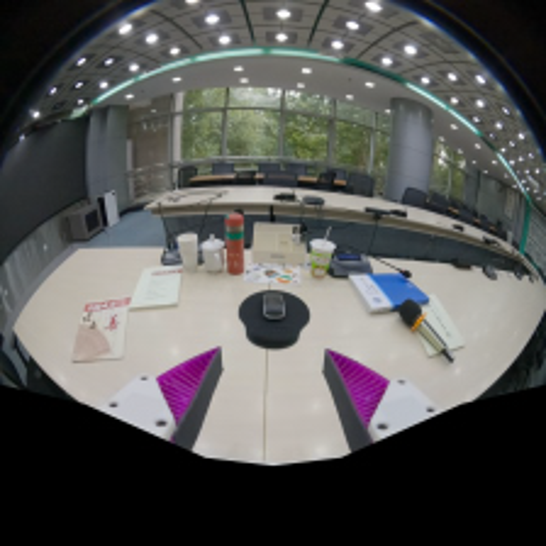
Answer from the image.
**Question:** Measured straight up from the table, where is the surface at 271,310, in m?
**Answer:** 0.02

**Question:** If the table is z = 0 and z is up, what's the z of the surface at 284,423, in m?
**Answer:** 0.00

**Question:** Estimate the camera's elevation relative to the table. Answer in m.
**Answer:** 0.44

